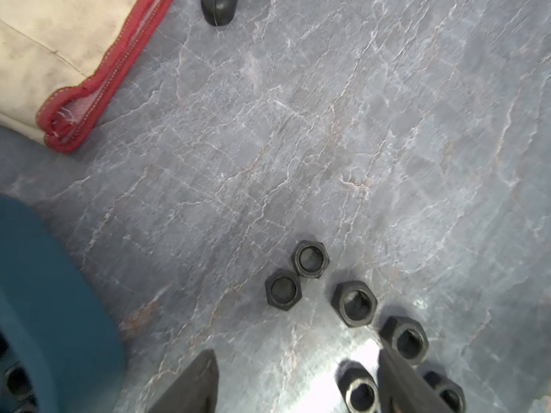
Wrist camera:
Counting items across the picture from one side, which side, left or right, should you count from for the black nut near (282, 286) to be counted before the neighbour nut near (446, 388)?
Left.
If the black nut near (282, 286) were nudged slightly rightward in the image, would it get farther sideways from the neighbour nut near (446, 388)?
No.
